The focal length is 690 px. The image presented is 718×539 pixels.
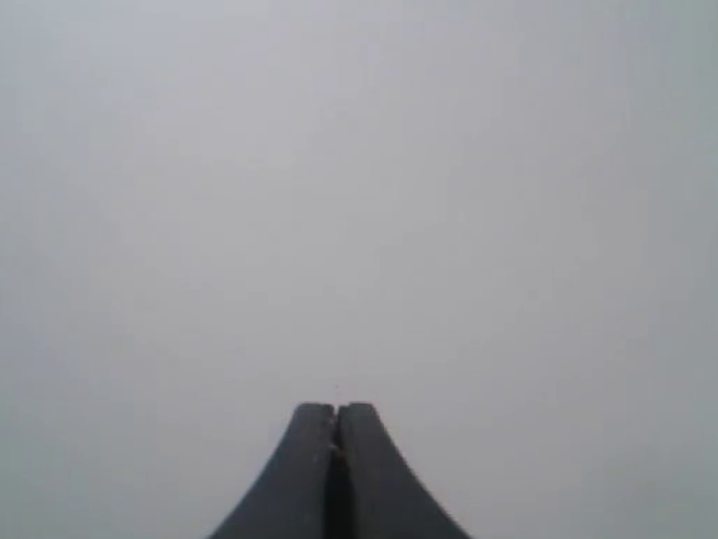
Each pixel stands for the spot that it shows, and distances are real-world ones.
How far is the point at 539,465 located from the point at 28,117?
0.468m

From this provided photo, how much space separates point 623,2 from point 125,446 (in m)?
0.501

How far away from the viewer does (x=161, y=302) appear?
0.497 meters

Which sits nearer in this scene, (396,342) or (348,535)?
(348,535)

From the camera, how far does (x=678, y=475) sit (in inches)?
23.16

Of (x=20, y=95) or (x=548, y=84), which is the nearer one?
(x=20, y=95)

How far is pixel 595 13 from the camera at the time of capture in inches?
20.98

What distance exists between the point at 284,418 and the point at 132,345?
0.125 metres

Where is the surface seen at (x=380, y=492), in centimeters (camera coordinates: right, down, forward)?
(0.3, 2.8, 8.7)

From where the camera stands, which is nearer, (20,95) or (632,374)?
(20,95)

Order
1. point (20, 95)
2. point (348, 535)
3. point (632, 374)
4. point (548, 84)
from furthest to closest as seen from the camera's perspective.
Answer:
point (632, 374)
point (548, 84)
point (20, 95)
point (348, 535)

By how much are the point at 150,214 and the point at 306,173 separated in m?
0.117

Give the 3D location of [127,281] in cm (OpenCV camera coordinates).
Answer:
(-16.6, 0.9, 49.1)

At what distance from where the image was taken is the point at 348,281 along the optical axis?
523 millimetres

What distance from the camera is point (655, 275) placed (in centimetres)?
56.9

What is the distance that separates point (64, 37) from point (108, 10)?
3.5 centimetres

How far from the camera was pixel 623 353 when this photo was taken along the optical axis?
0.571m

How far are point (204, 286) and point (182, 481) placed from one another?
0.145 metres

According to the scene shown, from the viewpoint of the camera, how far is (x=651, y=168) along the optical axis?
558mm

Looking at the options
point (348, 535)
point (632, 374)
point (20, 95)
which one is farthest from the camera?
point (632, 374)

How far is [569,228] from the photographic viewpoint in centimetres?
55.1

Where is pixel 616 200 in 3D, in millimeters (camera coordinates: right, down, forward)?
(204, -55, 556)

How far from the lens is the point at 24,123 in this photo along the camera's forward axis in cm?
47.0
